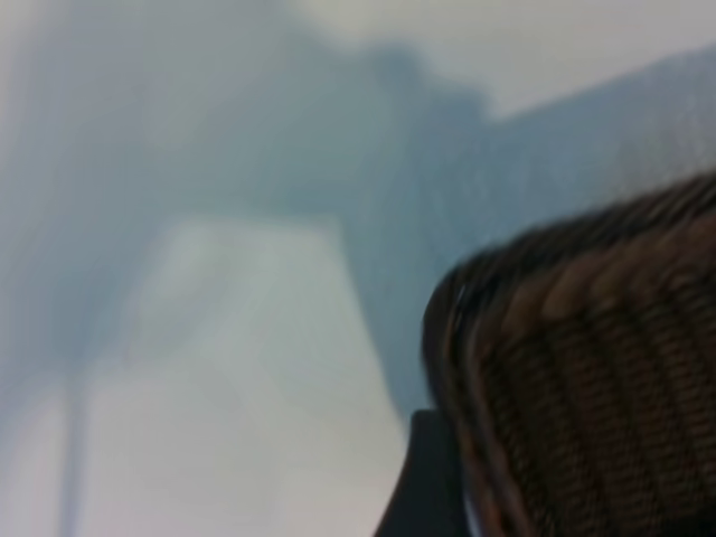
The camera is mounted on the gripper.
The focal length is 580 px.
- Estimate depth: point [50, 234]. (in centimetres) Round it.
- 28 centimetres
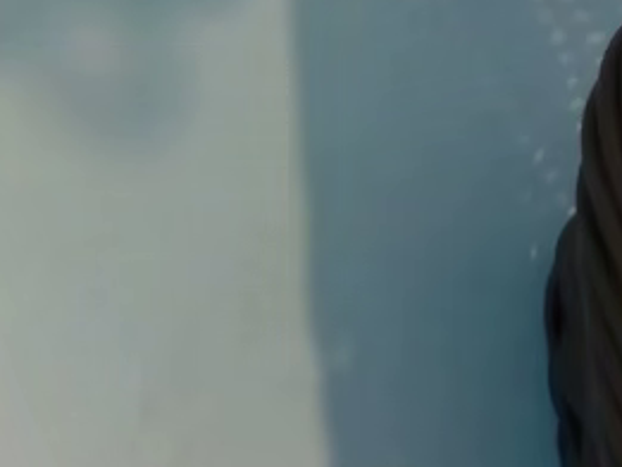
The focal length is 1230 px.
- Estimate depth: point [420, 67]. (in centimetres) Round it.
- 35 centimetres
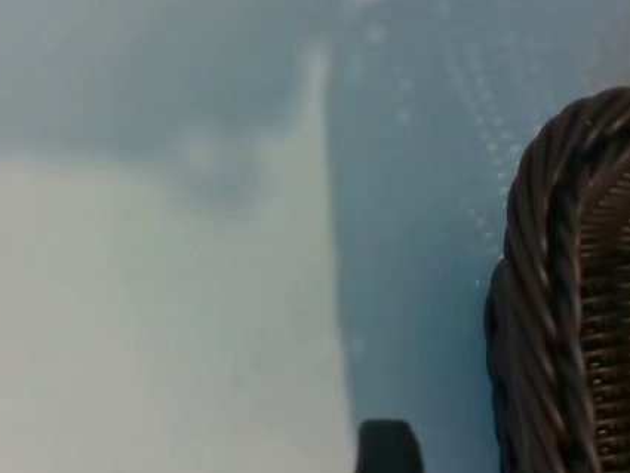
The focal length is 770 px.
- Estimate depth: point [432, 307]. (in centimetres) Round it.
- 34 centimetres
